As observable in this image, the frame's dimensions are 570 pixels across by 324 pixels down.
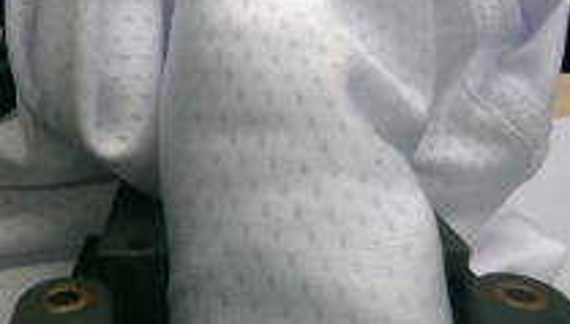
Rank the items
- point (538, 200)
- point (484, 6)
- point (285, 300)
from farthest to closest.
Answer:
point (538, 200) → point (484, 6) → point (285, 300)

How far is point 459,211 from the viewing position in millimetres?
102

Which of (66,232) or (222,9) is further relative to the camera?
(66,232)

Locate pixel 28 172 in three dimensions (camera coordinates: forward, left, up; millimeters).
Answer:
(94, 43, -2)

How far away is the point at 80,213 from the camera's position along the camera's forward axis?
3.89 inches

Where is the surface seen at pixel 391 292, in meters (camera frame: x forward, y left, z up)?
(0.071, -0.012, -0.015)

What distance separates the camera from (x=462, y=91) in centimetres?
9.7

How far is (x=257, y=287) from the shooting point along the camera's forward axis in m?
0.070

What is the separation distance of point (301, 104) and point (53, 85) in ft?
0.120

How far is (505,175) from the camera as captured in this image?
104mm

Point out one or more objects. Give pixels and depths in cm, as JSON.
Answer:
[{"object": "white garment", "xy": [285, 132], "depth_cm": 7.3}]

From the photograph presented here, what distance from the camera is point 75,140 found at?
0.271ft

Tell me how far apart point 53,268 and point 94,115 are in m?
0.034

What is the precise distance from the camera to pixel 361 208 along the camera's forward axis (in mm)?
73

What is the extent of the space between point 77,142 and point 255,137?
1.10 inches

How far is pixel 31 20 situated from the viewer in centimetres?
8.5
